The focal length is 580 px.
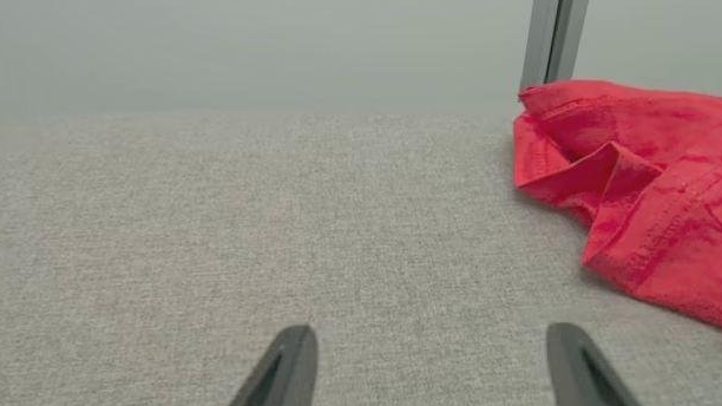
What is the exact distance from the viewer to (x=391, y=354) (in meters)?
0.18

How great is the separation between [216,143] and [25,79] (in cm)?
34.8

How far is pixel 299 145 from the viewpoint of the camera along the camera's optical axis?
325mm

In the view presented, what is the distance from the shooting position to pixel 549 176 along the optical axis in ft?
0.80

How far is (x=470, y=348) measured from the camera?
0.608ft

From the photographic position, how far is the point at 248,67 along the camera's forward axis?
23.58 inches

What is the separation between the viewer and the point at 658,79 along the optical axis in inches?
25.71

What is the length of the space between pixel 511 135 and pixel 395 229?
0.12m

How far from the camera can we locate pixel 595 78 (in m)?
0.65

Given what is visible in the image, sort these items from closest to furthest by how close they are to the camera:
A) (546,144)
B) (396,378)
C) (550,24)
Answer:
(396,378) → (546,144) → (550,24)

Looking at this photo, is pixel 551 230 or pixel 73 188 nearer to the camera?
pixel 551 230

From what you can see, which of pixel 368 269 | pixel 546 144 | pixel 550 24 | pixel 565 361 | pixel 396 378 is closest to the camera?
pixel 565 361

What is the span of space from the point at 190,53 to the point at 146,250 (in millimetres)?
387

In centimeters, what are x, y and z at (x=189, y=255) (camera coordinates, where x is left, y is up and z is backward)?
(6.6, -2.1, -23.5)

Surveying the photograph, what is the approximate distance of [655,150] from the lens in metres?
0.23

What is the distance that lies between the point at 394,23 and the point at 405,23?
10 mm

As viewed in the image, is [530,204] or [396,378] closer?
[396,378]

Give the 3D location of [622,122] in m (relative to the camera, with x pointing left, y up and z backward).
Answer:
(-0.113, 0.036, -0.246)

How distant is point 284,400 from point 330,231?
161 millimetres

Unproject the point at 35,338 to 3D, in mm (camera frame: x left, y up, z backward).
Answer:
(106, -45, -202)

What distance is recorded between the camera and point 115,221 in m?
0.26

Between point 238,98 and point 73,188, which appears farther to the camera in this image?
point 238,98

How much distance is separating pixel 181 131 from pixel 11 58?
0.32 metres
